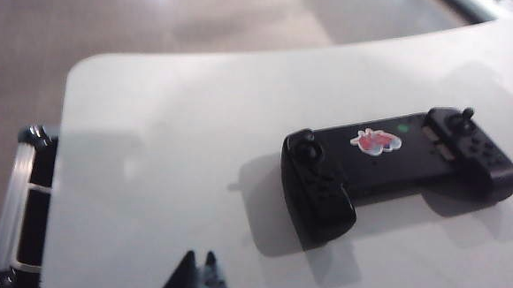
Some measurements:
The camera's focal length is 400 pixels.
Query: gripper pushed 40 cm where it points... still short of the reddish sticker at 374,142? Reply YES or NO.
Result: NO.
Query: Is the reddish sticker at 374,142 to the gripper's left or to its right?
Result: right
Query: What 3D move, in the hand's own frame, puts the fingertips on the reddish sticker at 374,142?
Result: 14.7 cm to the right; 15.3 cm down; 27.9 cm forward.
